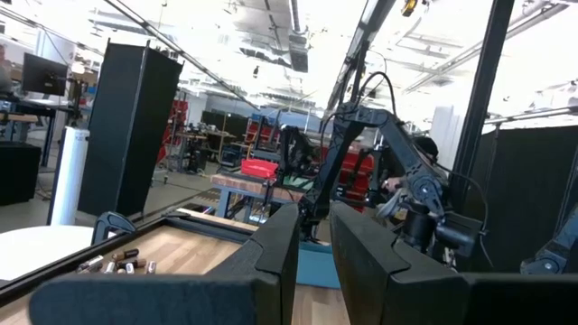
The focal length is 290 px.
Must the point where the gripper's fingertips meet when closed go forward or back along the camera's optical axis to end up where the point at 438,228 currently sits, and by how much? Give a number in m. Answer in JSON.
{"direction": "forward", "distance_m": 0.432}

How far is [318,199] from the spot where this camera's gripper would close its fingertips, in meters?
0.641

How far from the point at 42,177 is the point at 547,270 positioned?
4672 millimetres

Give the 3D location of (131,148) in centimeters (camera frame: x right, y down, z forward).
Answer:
(-164.5, -17.0, 300.3)

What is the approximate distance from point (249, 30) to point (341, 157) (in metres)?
4.497

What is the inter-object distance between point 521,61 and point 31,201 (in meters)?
5.490

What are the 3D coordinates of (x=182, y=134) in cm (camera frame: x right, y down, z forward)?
(-202.3, -58.0, 547.6)

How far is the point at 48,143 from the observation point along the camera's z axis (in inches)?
146.04

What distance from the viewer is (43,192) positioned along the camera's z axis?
3.280 meters

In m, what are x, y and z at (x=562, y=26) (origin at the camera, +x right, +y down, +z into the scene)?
(2.531, -1.291, 2.710)

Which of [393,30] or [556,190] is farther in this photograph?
[393,30]

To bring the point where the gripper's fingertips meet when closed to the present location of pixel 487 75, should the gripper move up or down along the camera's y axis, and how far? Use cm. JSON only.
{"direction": "up", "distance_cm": 23.3}

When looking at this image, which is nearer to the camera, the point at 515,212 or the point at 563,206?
the point at 563,206

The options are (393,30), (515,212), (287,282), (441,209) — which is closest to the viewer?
(287,282)

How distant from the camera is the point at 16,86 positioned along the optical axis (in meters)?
3.404

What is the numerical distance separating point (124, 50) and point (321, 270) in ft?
10.331

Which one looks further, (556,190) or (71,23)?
(71,23)

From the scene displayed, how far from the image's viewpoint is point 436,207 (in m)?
0.548

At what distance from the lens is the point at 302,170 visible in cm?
207.1

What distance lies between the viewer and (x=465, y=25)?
3.358 meters

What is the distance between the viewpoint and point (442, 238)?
0.538 meters

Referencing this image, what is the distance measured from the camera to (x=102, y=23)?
4.485 meters

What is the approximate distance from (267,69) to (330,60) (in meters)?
1.172

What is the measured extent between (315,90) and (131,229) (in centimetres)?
491.1

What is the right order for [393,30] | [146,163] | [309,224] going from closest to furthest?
[309,224], [146,163], [393,30]

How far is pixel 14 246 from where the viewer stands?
89.3cm

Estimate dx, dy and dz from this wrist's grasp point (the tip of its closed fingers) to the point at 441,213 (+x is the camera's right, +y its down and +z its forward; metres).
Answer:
(0.270, 0.071, 0.433)
